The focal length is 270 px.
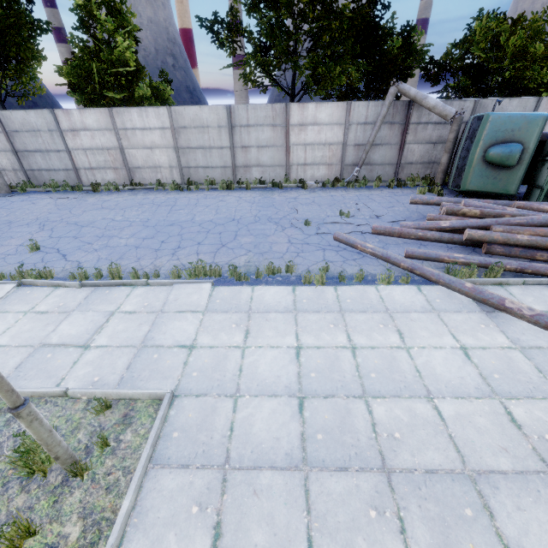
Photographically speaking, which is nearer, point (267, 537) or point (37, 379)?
point (267, 537)

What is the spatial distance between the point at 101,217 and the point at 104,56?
8595 millimetres

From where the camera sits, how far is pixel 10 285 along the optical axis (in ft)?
22.7

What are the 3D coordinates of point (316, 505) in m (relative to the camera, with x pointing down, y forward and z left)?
(2.64, 3.12, -0.48)

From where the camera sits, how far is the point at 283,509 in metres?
3.10

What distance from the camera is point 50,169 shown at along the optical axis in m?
15.0

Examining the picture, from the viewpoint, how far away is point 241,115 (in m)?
13.6

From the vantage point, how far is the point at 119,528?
288 cm

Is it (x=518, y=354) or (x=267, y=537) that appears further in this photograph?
(x=518, y=354)

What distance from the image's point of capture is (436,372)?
15.0 feet

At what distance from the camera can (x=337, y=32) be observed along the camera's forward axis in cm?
1299

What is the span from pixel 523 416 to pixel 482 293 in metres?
2.74

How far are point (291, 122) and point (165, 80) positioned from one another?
7933 mm

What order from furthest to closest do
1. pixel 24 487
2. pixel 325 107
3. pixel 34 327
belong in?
pixel 325 107 > pixel 34 327 > pixel 24 487

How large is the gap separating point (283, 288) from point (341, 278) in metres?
1.45

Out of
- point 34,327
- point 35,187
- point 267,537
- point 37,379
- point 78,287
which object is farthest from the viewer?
point 35,187

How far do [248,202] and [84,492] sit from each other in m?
10.9

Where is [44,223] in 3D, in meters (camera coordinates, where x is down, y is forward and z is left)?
(-2.01, 10.80, 9.03)

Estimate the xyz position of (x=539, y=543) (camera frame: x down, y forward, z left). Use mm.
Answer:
(2774, 2822, -2730)

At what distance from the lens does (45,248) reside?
29.1ft

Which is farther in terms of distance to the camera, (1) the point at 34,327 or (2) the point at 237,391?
(1) the point at 34,327

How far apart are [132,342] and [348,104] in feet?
45.3

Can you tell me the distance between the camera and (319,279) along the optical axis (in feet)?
22.0
